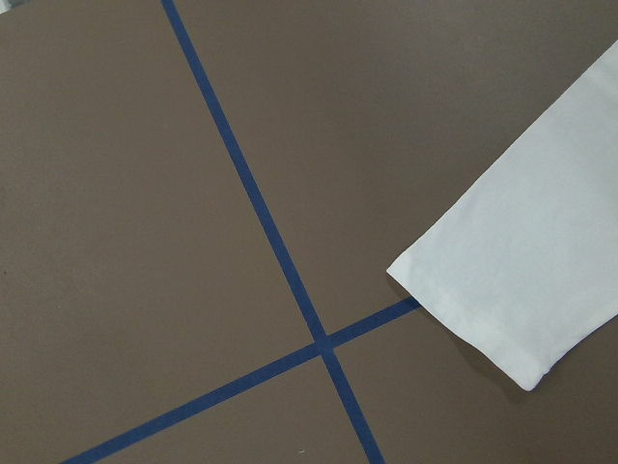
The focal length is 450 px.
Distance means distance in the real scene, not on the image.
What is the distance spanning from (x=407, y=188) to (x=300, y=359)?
0.15 metres

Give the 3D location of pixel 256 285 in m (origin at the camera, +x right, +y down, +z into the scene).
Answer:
(-0.041, 0.039, 0.344)

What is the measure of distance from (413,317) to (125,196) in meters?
0.25

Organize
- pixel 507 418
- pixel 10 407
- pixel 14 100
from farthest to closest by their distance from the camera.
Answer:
pixel 14 100, pixel 10 407, pixel 507 418

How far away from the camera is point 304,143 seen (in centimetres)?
36.8

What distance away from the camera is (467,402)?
317 mm

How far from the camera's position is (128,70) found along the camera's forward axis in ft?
1.29

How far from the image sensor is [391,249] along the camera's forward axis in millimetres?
345

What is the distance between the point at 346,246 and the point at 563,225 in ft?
0.54

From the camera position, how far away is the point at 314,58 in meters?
0.39

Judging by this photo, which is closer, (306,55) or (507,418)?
(507,418)

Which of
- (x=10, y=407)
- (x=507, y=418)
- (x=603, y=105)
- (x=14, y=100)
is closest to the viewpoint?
(x=507, y=418)

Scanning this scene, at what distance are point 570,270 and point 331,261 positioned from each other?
0.581 feet

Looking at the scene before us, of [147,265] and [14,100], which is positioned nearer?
[147,265]

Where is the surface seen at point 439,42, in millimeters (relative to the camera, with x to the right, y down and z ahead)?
(111, -164, 382)

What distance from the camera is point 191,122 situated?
1.240 feet

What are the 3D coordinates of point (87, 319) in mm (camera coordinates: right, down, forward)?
(-171, 65, 345)

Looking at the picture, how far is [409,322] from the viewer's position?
0.33m

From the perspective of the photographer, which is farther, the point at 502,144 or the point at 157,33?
the point at 157,33

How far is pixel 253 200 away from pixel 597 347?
10.87 inches

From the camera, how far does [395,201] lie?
1.158 feet

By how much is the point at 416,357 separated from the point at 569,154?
20.0 cm

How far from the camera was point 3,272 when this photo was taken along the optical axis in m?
0.36
